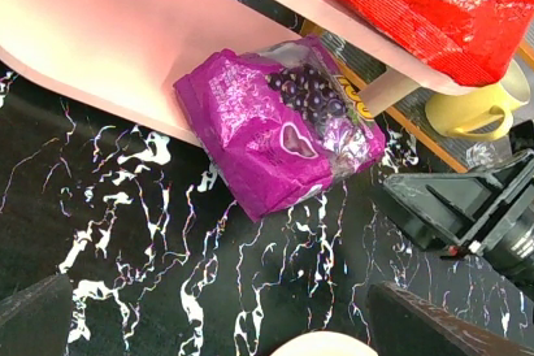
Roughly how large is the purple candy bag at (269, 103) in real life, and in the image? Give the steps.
True size ≈ 12.1 cm
Opposite edges: (240, 56), (323, 189)
Size in the image = sqrt((323 - 240)^2 + (189 - 56)^2) = 157 px
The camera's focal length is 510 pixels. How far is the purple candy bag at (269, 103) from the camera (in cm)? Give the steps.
Distance from the camera = focal length * true size / size in the image = 510 * 12.1 / 157 = 39.3 cm
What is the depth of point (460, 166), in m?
0.65
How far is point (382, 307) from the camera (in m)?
0.14
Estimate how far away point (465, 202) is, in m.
0.42
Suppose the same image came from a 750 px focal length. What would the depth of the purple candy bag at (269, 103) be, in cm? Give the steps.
Distance from the camera = focal length * true size / size in the image = 750 * 12.1 / 157 = 57.8 cm
